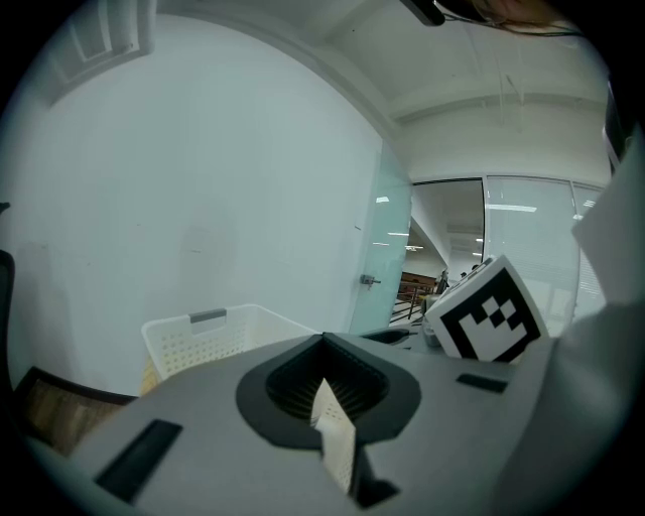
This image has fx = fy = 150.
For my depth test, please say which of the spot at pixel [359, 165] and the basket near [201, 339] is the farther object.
The spot at pixel [359, 165]

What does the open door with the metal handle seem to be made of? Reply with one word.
Glass

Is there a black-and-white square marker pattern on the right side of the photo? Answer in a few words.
Yes, there is.

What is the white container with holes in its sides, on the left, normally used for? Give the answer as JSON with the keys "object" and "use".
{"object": "white basket", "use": "holding and carrying items"}

